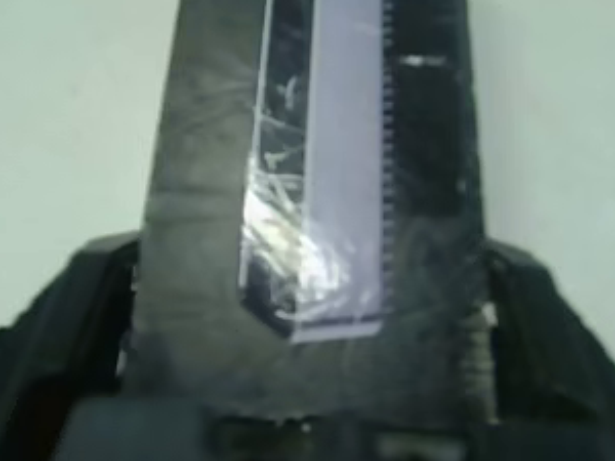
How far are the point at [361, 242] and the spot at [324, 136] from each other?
~0.8 inches

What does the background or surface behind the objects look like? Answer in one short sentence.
It is a plain, pale, whitish surface.

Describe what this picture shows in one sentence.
A blurry close-up shows a dark, glossy rectangular object with a pale lavender stripe on it, between the black fingers of a gripper, against a pale background.

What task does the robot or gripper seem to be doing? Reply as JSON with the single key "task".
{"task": "gripping a dark rectangular box-like object"}

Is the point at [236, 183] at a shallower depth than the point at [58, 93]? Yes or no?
yes

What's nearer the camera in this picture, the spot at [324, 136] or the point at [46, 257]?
the spot at [324, 136]

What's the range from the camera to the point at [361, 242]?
~3.6 inches

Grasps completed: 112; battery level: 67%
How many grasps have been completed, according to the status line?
112 grasps

